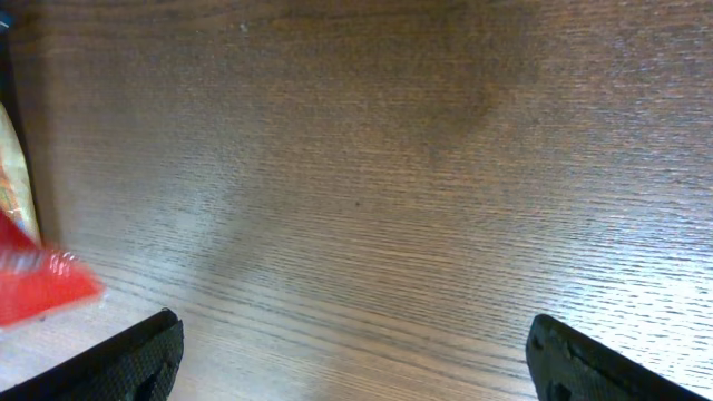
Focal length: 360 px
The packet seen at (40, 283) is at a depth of 12 cm.
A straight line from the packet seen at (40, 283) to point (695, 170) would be 22 cm long.
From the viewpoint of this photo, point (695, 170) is 11 cm away.
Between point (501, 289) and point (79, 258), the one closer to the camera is point (501, 289).
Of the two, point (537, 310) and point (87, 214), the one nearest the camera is point (537, 310).
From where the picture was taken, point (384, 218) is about 16 cm away.
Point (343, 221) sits 17 cm from the camera.
